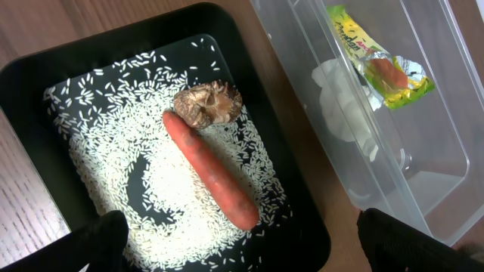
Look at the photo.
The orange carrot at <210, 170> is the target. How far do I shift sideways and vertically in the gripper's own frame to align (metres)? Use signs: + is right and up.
(-0.029, -0.053)
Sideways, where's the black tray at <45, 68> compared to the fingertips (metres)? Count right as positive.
-0.154
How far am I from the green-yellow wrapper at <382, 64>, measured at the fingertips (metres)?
0.222
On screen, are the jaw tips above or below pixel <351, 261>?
above
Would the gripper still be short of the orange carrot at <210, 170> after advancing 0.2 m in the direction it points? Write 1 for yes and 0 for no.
0
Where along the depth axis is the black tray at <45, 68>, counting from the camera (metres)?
0.190
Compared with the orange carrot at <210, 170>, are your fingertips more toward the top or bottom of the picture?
bottom
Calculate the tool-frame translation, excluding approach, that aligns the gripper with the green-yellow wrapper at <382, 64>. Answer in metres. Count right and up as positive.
(0.135, 0.031)
